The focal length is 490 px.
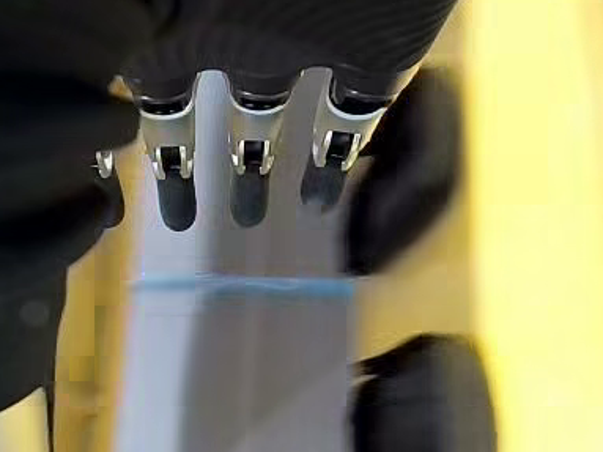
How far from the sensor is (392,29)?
9.8 cm

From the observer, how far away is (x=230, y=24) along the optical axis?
86mm

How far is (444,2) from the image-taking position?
96 mm

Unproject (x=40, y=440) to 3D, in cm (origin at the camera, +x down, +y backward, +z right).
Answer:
(3.3, -6.9, -4.1)

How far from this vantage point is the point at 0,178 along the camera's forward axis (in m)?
0.048

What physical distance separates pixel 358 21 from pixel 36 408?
0.082 metres

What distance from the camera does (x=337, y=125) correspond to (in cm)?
16.3

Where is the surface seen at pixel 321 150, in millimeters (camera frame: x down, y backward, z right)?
(-25, -175, 6)

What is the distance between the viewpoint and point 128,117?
0.066 meters

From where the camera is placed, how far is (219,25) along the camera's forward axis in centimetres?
8.5

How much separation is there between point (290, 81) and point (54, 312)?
0.104 metres

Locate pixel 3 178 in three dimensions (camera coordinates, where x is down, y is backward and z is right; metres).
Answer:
(-0.005, -0.048, -0.030)

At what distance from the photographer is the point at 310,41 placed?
95 mm

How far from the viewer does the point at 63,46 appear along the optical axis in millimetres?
51
